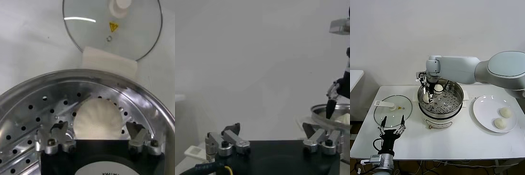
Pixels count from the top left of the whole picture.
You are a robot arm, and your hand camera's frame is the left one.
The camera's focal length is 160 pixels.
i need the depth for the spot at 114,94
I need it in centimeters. 24.7 centimeters.
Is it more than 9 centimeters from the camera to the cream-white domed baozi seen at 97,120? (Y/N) Y.
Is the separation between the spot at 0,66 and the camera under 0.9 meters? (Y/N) Y.
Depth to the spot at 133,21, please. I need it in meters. About 0.445 meters.
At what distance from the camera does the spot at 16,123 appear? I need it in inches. That's 9.4 inches.
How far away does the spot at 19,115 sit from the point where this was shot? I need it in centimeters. Close to 23.7 centimeters.
